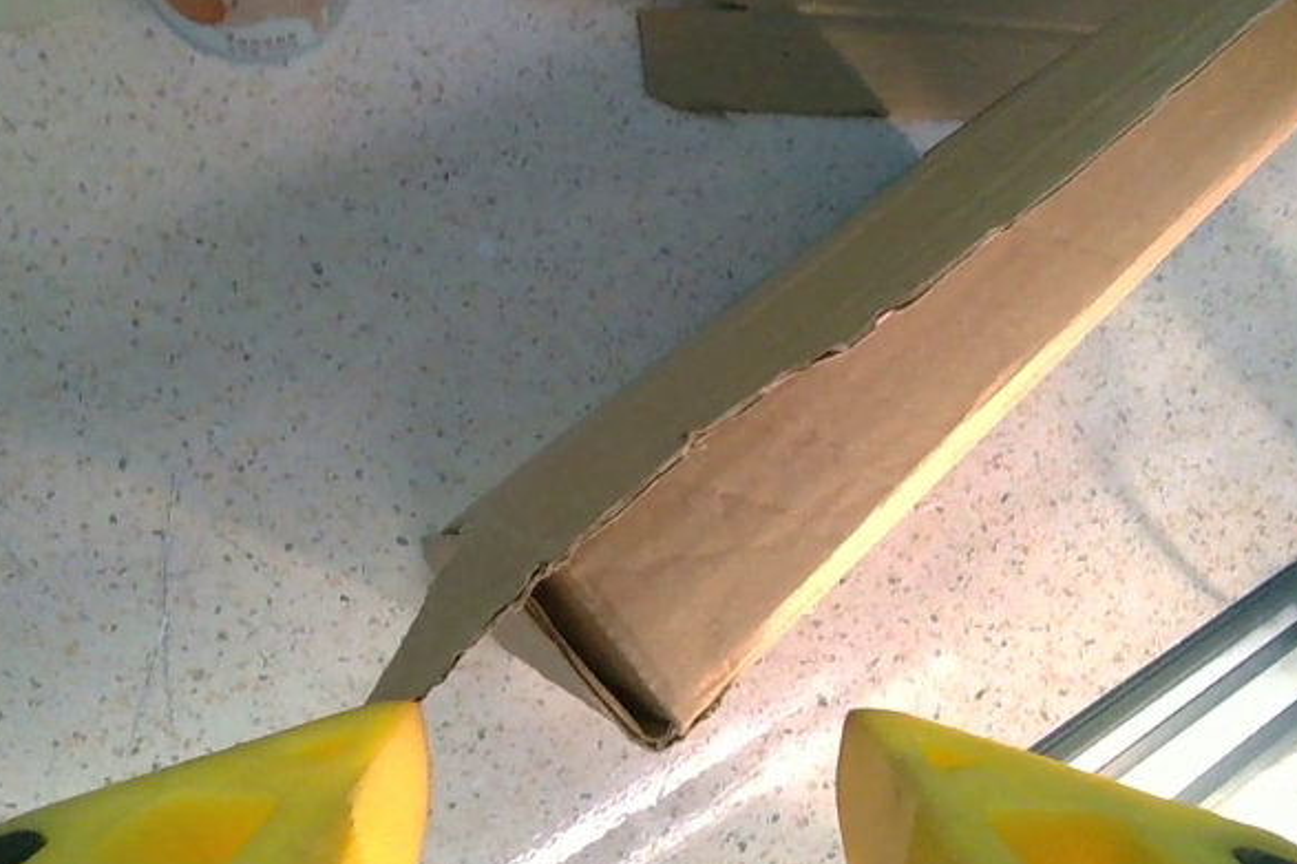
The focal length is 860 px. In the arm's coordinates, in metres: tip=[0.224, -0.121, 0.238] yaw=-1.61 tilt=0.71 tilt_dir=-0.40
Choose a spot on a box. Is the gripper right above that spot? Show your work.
Box: at (842, 440)
Going straight down, the gripper lands at: (454, 645)
Gap right in the picture ≈ 0.061 m
Gap up in the picture ≈ 0.047 m
Picture right, in the arm's axes = (cos(yaw), sin(yaw)) = (cos(-1.61), sin(-1.61)) = (-0.039, -0.999)
Picture up, in the arm's axes = (-sin(yaw), cos(yaw)) = (0.999, -0.039)
Move = gap right × picture right + gap up × picture up = 0.061 × (-0.039, -0.999) + 0.047 × (0.999, -0.039) = (0.045, -0.063) m
New position = tip + move = (0.224, -0.121) + (0.045, -0.063) = (0.269, -0.184) m
Length of the move = √(0.045² + (-0.063)²) = 0.077 m
Lined up (within 0.02 m)? 0.077 ≥ 0.02, so no
